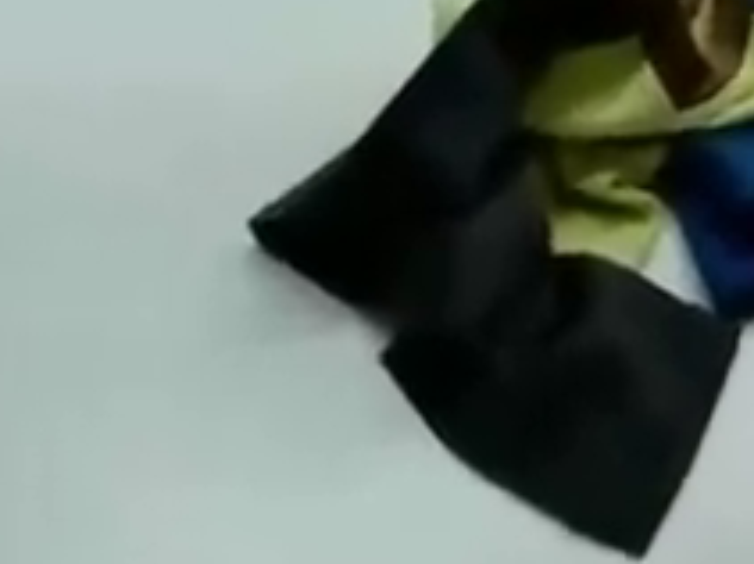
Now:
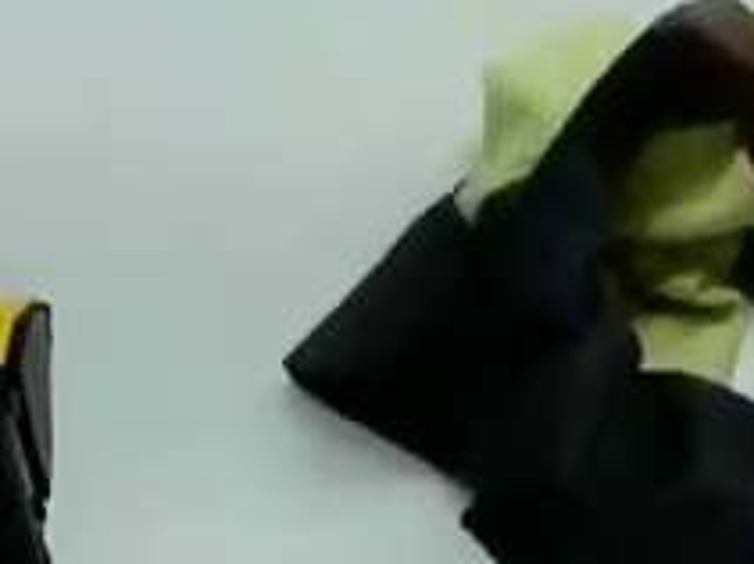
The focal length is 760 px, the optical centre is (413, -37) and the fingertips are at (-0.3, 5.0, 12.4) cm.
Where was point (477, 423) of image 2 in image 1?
[396, 278]
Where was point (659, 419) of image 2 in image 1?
[560, 289]
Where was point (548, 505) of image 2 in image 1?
[453, 350]
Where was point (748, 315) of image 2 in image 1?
[665, 218]
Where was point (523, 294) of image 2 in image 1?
[426, 164]
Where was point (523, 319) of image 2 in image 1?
[426, 185]
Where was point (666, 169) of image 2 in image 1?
[576, 77]
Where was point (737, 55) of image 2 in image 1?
out of view
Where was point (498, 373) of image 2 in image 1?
[410, 233]
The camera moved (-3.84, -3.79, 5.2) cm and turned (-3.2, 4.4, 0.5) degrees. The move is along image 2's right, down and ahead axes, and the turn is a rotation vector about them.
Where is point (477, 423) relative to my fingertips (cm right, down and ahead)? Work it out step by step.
Same point in image 1: (396, 278)
Lens distortion: too large to triangulate
Estimated depth ≈ 17.4 cm
Right of the camera ≈ 1.7 cm
Down from the camera ≈ 12.2 cm
Offset = (right, down, depth) - fingertips = (1.7, 12.2, 17.4) - (-0.3, 5.0, 12.4) = (2.0, 7.2, 5.0) cm
Would the fingertips close on that exact spot? no
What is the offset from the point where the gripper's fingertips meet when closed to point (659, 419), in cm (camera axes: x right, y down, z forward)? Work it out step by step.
Same point in image 1: (560, 289)
Lens distortion: too large to triangulate
Estimated depth ≈ 17.7 cm
Right of the camera ≈ 6.9 cm
Down from the camera ≈ 12.8 cm
Offset = (right, down, depth) - fingertips = (6.9, 12.8, 17.7) - (-0.3, 5.0, 12.4) = (7.2, 7.8, 5.3) cm
Would the fingertips close on that exact spot? no
